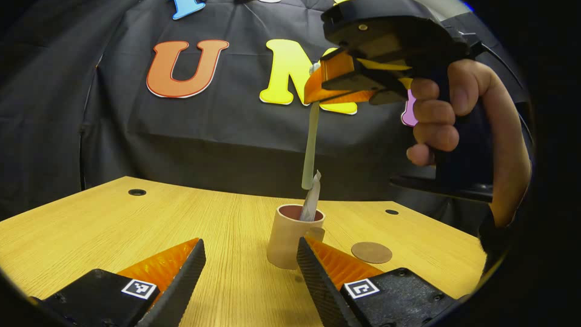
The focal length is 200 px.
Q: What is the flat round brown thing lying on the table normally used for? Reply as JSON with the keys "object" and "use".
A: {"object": "coaster", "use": "protecting a table from drinks"}
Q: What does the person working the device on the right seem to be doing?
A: Moving a stick-like item into or out of a cup
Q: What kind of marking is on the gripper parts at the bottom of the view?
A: Black and white square markers
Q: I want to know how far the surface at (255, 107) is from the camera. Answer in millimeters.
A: 609 mm
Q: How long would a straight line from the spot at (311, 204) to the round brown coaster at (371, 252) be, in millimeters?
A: 220 mm
